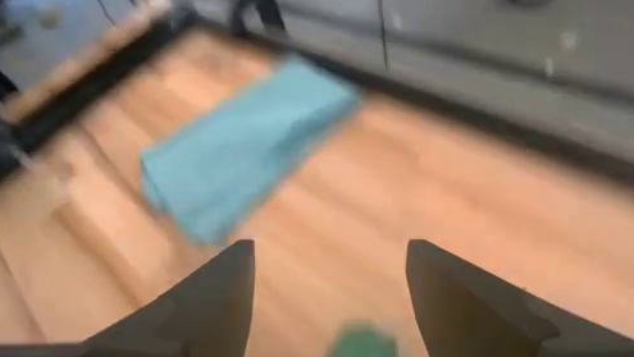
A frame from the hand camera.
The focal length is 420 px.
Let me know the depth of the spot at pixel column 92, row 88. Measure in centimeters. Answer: 58
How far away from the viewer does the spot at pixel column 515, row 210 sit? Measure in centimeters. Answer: 33
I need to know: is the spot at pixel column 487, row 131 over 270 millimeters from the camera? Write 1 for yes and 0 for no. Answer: 1
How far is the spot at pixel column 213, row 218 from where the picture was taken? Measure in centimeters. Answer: 38
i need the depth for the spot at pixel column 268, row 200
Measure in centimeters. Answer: 39
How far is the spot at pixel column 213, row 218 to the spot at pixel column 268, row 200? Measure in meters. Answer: 0.05
